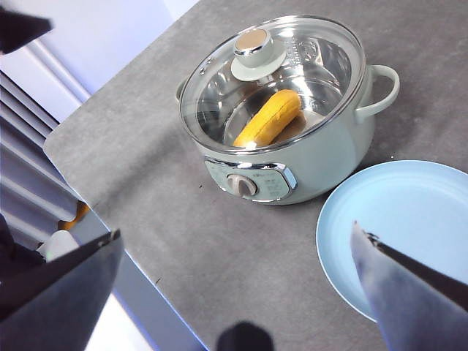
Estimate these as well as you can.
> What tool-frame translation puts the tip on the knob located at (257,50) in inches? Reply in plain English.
0.8 inches to the right, 2.7 inches up and 11.3 inches forward to reach the knob located at (257,50).
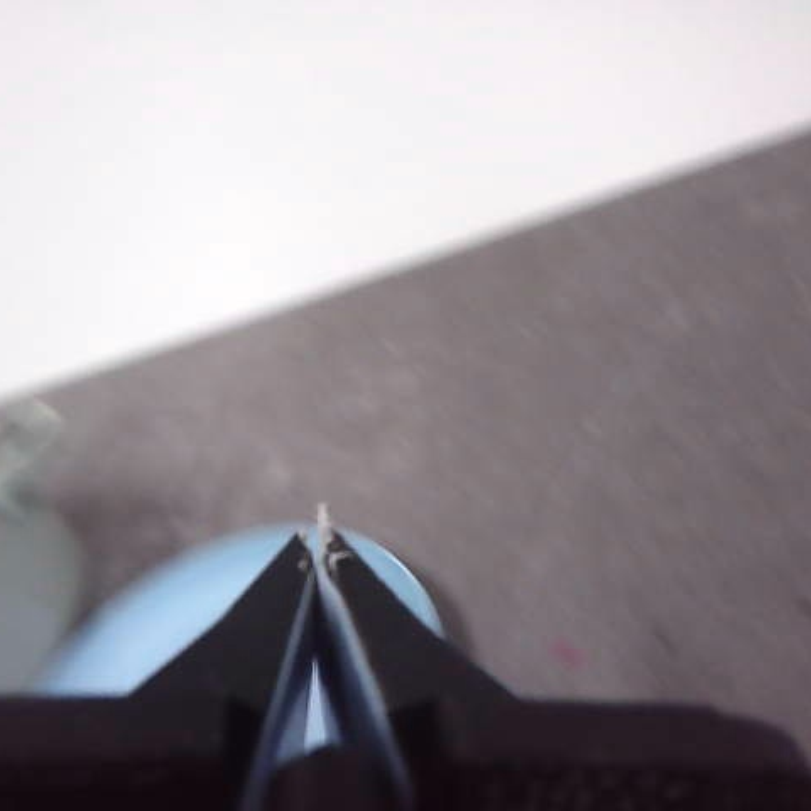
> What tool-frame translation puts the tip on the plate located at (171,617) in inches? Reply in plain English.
3.0 inches to the left, 7.1 inches down and 8.7 inches forward to reach the plate located at (171,617).
